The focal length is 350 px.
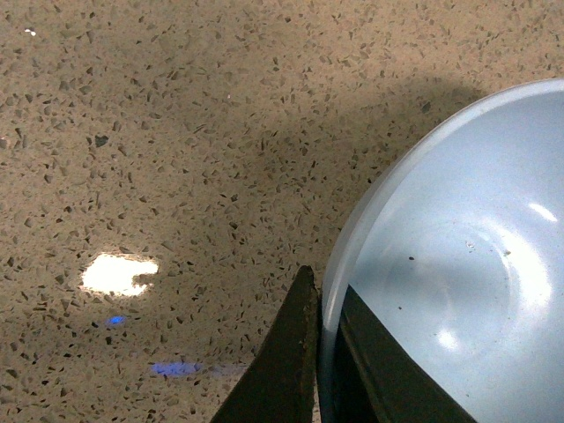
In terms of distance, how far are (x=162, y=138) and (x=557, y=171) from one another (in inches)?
5.14

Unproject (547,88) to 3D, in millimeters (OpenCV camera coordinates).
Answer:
(61, -29, 79)

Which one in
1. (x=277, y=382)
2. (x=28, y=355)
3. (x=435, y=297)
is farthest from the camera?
(x=435, y=297)

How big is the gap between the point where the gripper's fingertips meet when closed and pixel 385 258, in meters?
0.03

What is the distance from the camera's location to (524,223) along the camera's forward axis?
12.9 cm

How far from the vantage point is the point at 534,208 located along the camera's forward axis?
126 mm

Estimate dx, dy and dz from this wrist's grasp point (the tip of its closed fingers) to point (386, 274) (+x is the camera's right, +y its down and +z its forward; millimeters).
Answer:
(27, 2, 23)

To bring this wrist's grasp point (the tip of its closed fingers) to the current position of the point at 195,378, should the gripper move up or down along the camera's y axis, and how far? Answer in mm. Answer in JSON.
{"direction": "down", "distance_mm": 36}

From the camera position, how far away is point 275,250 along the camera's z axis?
0.12 meters

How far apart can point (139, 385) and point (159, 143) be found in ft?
0.26

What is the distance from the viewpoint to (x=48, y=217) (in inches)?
4.09

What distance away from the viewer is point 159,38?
111mm

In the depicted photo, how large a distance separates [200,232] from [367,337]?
0.217 feet

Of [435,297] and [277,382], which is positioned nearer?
[277,382]

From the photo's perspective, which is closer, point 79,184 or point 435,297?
point 79,184

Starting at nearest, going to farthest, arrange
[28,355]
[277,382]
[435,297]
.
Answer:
[277,382]
[28,355]
[435,297]

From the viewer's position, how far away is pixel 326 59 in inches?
4.97

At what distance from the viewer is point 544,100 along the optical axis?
0.08 m

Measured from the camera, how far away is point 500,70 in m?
0.15

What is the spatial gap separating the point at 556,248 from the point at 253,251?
112 mm

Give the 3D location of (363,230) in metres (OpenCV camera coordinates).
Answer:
(0.018, 0.003, 0.076)

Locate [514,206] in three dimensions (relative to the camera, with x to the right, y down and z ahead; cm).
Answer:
(8.4, -0.4, 12.7)

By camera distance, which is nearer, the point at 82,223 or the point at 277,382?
the point at 277,382

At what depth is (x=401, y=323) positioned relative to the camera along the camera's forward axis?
126mm

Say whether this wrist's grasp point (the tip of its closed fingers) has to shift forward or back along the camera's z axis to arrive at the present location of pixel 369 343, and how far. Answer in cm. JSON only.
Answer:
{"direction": "back", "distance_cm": 3.2}

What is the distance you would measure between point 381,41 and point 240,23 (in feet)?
0.18

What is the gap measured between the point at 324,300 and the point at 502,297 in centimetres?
9.3
